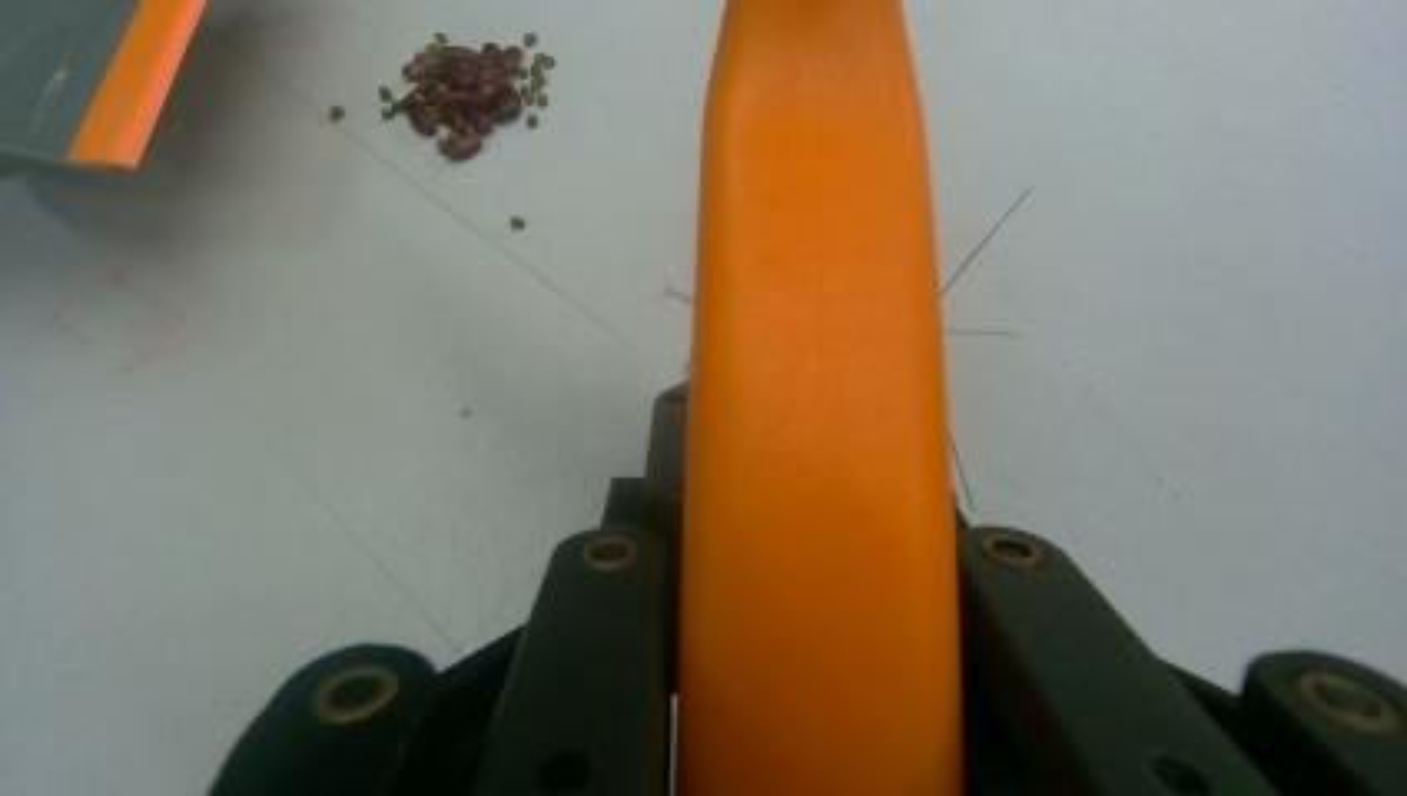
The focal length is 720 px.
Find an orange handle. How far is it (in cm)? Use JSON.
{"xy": [817, 621], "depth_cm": 6.5}
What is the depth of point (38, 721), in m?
0.18
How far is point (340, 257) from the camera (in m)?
0.24
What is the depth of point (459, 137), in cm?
26.2
